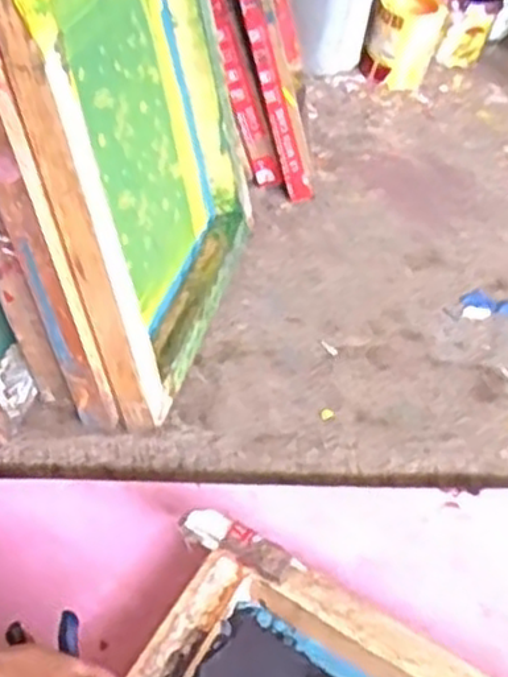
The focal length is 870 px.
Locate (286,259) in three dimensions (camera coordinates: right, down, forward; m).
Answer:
(0.040, -0.099, 1.082)

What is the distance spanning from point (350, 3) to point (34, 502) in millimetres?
902

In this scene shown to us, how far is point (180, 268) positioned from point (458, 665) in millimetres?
481

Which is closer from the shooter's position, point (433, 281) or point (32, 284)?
point (32, 284)

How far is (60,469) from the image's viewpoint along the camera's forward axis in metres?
0.83

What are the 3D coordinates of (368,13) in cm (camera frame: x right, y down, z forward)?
(18.0, -50.6, 132.8)

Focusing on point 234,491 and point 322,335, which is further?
point 322,335

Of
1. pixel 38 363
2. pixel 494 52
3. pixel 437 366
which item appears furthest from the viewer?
pixel 494 52

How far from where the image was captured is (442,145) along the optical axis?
4.268 ft

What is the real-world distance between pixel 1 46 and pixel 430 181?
766mm

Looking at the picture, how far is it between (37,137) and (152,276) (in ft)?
0.87

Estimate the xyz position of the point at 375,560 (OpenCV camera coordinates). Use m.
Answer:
(0.104, 0.191, 0.803)

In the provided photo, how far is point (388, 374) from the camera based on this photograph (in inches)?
38.66

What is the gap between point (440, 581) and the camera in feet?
2.63

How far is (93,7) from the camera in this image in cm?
74.8

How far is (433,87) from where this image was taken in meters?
1.41

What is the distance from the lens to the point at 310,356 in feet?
3.20

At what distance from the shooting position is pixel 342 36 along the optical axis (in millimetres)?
1331

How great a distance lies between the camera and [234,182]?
1038 millimetres

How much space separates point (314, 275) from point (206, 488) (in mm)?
348

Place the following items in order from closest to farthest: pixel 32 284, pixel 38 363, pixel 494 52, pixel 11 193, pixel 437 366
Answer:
pixel 11 193
pixel 32 284
pixel 38 363
pixel 437 366
pixel 494 52

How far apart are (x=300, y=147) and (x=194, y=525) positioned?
55.7cm

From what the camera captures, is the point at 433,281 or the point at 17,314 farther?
the point at 433,281
